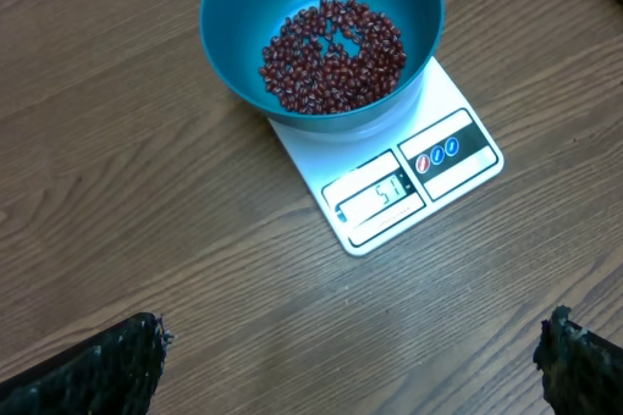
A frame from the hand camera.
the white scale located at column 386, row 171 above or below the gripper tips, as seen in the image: Above.
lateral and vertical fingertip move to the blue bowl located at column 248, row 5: Left by 0.09 m, then up by 0.07 m.
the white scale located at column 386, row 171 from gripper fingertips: 0.24 m.
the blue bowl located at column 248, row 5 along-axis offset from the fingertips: 0.28 m.
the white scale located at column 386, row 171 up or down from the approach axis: Down.
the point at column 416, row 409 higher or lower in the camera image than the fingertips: Lower.
